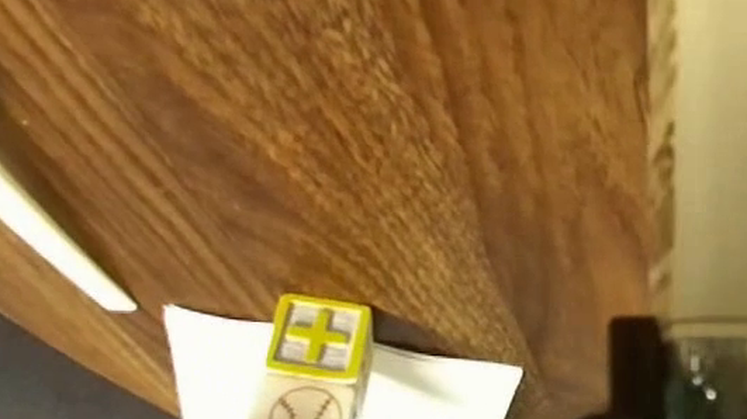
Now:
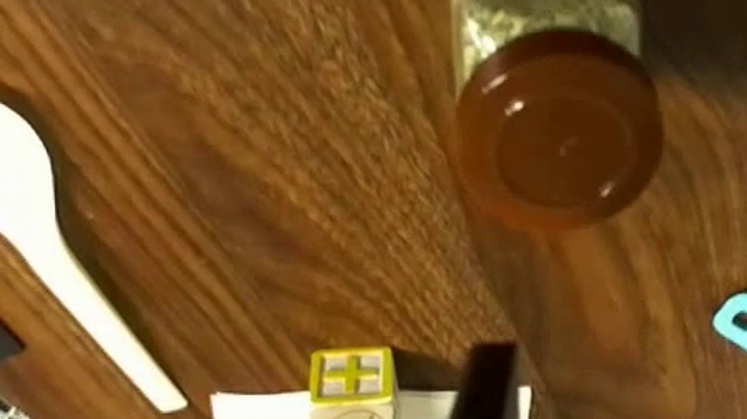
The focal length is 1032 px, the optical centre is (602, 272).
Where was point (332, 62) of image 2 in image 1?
[337, 32]
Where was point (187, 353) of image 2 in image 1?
[138, 265]
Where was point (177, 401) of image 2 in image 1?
[125, 304]
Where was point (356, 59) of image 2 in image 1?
[367, 36]
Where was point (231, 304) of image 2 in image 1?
[190, 234]
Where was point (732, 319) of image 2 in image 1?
out of view
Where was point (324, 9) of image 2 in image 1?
out of view
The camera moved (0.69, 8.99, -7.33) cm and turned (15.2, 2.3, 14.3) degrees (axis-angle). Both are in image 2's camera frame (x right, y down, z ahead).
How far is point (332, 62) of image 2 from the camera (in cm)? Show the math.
Same point in image 1: (337, 32)
Lens distortion: small
Without the rotation = (337, 32) rotated by (-15.2, -2.3, -14.3) degrees = (280, 383)
Shift in y = 383 - 62 = 321 px
Pixels from centre = 383 - 272 = 111 px
Depth = (focal length · move down - pixels from centre · move ahead) / shift = (1032 · 8.99 - 111 · (-7.33)) / 321 = (9277.68 - (-813.63)) / 321 = 10091.31 / 321 = 31.4 cm
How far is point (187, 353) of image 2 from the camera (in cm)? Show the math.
Same point in image 1: (138, 265)
Lens distortion: small
Without the rotation = (138, 265) rotated by (-15.2, -2.3, -14.3) degrees = (112, 676)
Shift in y = 676 - 353 = 323 px
Pixels from centre = 676 - 272 = 404 px
Depth = (focal length · move down - pixels from centre · move ahead) / shift = (1032 · 8.99 - 404 · (-7.33)) / 323 = (9277.68 - (-2961.32)) / 323 = 12239 / 323 = 37.9 cm
